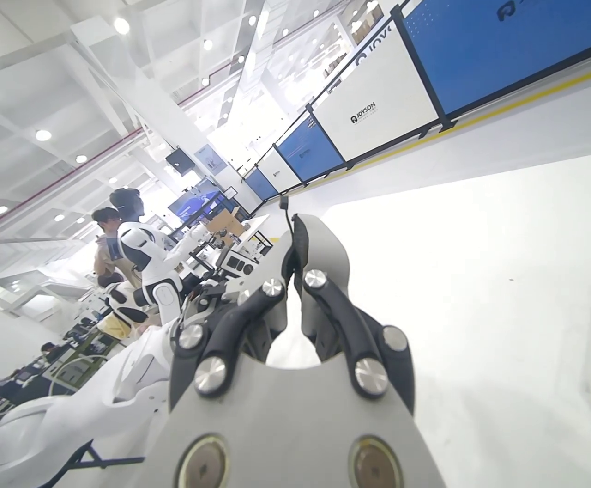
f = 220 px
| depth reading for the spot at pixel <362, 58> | 7 feet |
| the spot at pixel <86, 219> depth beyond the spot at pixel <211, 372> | 16 feet |
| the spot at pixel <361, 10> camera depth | 15 feet |
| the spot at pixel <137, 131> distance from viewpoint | 16 feet |
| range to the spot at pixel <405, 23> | 6 feet |
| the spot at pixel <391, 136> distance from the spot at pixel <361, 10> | 14 feet |
